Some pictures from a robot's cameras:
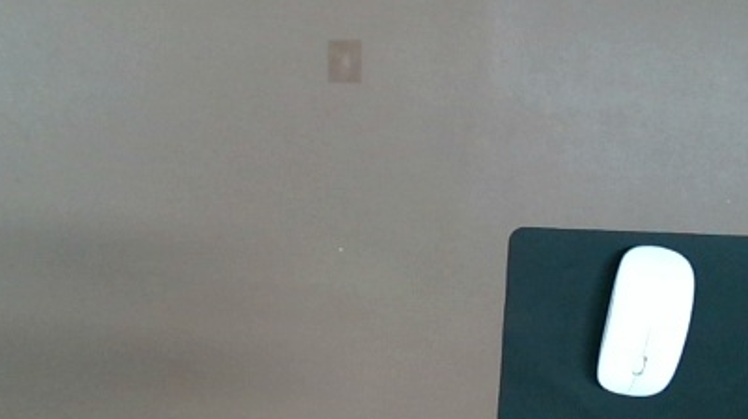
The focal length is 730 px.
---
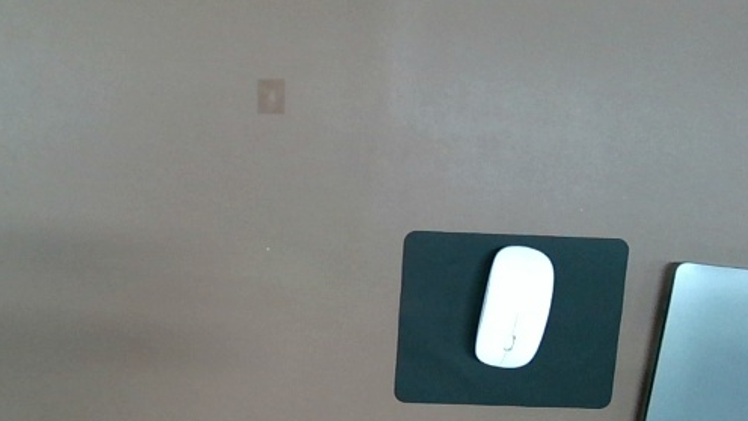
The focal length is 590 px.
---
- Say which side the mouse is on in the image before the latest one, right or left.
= right
